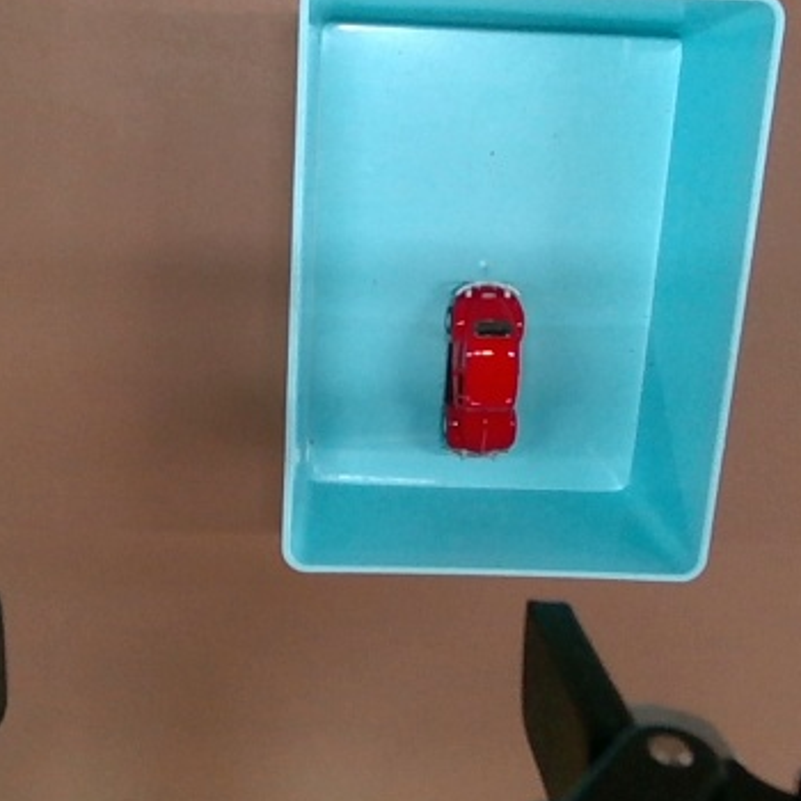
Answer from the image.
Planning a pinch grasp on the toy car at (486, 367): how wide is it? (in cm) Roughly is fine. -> 4
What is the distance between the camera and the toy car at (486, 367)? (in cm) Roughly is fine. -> 51
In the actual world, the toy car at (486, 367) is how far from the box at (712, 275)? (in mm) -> 135
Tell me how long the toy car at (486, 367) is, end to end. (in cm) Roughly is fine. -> 10
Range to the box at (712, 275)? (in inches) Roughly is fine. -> 19
